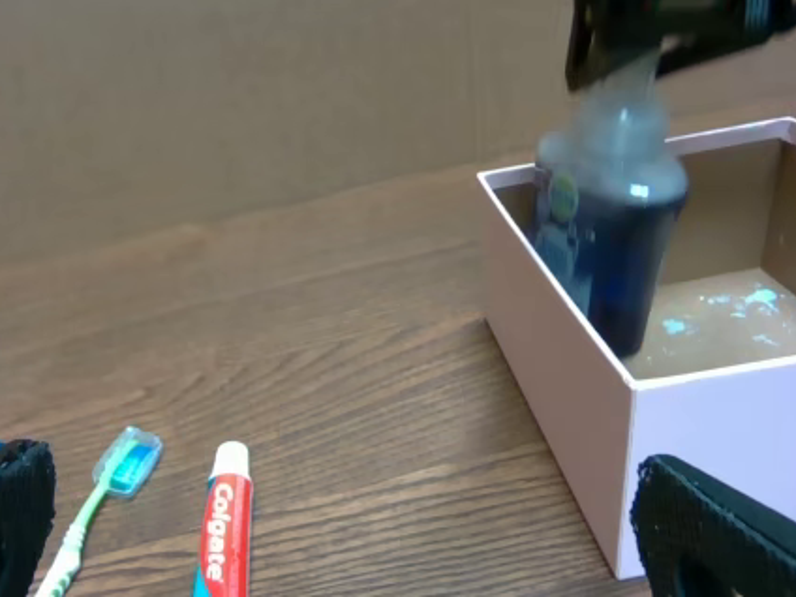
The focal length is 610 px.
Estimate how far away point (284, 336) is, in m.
0.420
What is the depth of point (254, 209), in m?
0.615
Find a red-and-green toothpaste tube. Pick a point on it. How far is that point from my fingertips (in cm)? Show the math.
Where the fingertips would meet: pixel (338, 477), depth ≈ 9.5 cm
Red-and-green toothpaste tube: pixel (220, 551), depth ≈ 26.2 cm
Ahead = object depth − fingertip depth = 26.2 − 9.5 = 16.7 cm
Right of the fingertips ≈ -5.3 cm
Down from the fingertips ≈ 9.1 cm
Straight-line distance = √(ahead² + right² + down²) = √(16.7² + (-5.3)² + 9.1²) = 19.7 cm
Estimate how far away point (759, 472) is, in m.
0.204
